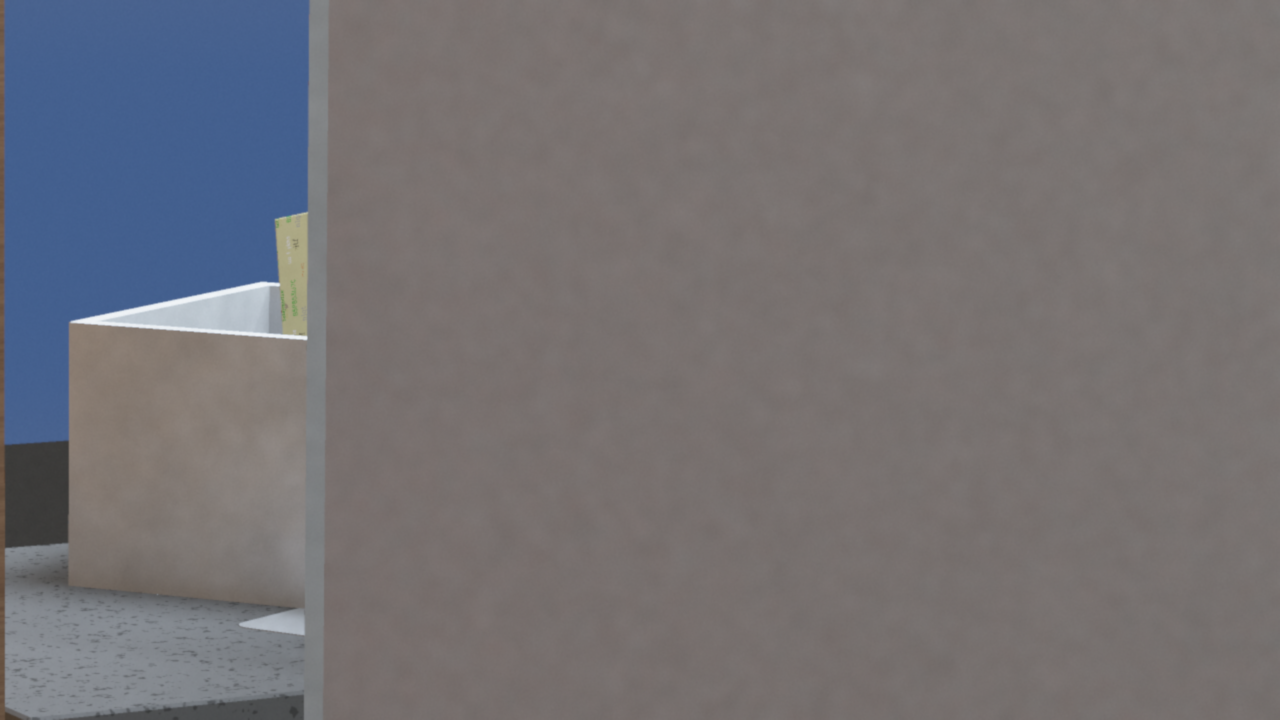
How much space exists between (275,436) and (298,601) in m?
0.105

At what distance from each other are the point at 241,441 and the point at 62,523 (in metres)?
4.037

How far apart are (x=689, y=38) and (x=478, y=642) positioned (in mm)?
320

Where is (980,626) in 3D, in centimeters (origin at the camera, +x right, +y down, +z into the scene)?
(18.1, 14.1, 255.9)

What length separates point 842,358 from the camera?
2492 millimetres

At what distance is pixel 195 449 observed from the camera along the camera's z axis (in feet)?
9.978

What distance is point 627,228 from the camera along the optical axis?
2.414 m

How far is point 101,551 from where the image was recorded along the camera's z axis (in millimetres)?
3077

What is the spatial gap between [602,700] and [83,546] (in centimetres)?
72.8

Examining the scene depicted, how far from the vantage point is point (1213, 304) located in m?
2.615

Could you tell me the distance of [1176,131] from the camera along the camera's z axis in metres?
2.588

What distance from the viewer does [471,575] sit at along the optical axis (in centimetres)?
239.0

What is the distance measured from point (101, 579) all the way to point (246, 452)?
0.137 m

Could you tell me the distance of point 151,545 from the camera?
3062 mm

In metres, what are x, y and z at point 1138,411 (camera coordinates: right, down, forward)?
(0.268, 0.028, 2.597)

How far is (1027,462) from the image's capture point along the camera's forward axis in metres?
2.562

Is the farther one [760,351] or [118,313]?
[118,313]

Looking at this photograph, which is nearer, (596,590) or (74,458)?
(596,590)

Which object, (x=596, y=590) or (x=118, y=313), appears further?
(x=118, y=313)

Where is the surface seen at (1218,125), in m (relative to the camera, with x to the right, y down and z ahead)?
(0.312, -0.126, 2.602)

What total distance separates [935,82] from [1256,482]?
1.035 feet
